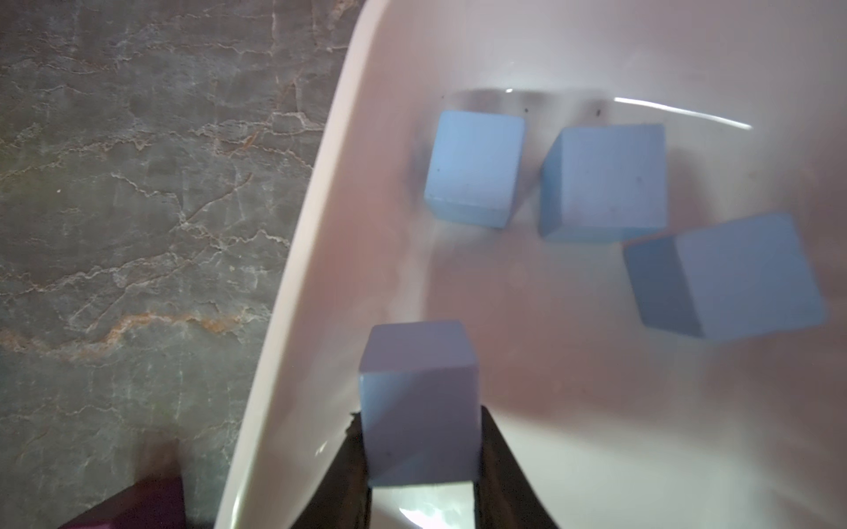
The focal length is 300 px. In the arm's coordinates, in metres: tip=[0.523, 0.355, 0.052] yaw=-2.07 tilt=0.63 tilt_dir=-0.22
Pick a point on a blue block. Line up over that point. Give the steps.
Blue block: at (419, 393)
Spot straight below the gripper: (419, 428)
Error right in the picture ~ 0.005 m
Error up in the picture ~ 0.018 m
Picture right, in the arm's axes = (cos(yaw), sin(yaw)) = (cos(-2.07), sin(-2.07)) = (-0.479, -0.878)
Picture up, in the arm's axes = (-sin(yaw), cos(yaw)) = (0.878, -0.479)
Move = error right * picture right + error up * picture up = 0.005 * (-0.479, -0.878) + 0.018 * (0.878, -0.479) = (0.013, -0.013) m
Target = tip + move = (0.523, 0.355) + (0.013, -0.013) = (0.536, 0.342) m
Length of the move = sqrt(0.013**2 + (-0.013)**2) = 0.018 m
Lined up before moving (within 0.02 m)? 0.018 < 0.02, so yes
